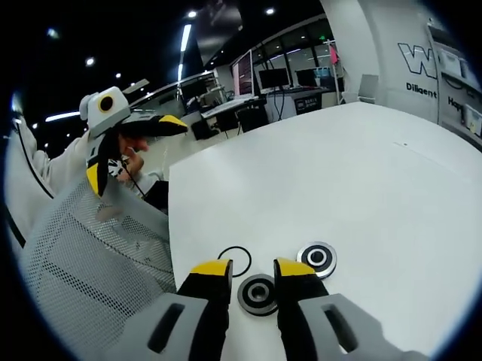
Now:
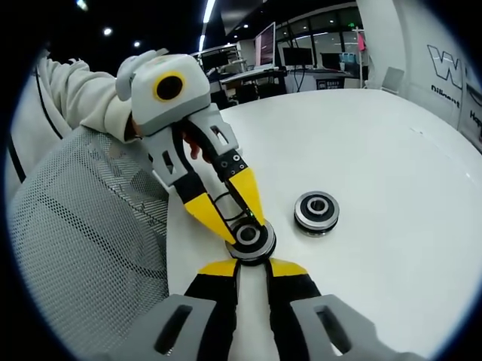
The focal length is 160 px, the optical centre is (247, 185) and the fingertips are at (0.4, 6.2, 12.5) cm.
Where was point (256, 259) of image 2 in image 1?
[267, 312]
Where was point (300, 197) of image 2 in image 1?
[300, 250]
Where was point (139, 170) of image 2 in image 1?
[135, 223]
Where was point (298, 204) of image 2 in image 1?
[299, 258]
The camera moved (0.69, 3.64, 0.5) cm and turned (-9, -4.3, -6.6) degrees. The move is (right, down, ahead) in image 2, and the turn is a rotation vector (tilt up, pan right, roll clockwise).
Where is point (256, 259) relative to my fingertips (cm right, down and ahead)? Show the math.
In image 1: (267, 312)
Lens distortion: too large to triangulate
Estimated depth ≈ 11.3 cm
Right of the camera ≈ 0.7 cm
Down from the camera ≈ 5.7 cm
From the fingertips = (right, down, depth) - fingertips = (0.7, 5.7, 11.3) - (0.4, 6.2, 12.5) = (0.3, -0.5, -1.2) cm
Between the fingers? yes
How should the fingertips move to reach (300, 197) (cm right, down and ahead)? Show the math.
In image 1: (300, 250)
Lens distortion: too large to triangulate
Estimated depth ≈ 14.3 cm
Right of the camera ≈ 5.0 cm
Down from the camera ≈ 1.1 cm
From the fingertips = (right, down, depth) - fingertips = (5.0, 1.1, 14.3) - (0.4, 6.2, 12.5) = (4.6, -5.1, 1.8) cm
Between the fingers? no
